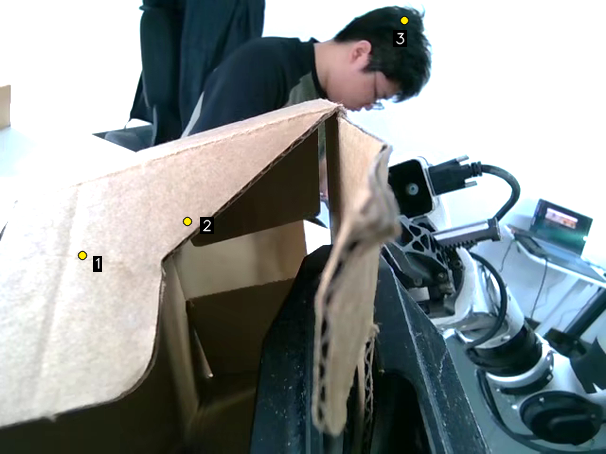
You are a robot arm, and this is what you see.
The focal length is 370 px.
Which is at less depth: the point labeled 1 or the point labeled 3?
the point labeled 1

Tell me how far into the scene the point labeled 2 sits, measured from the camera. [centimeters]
6.1 cm

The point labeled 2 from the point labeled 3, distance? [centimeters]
99.3 cm

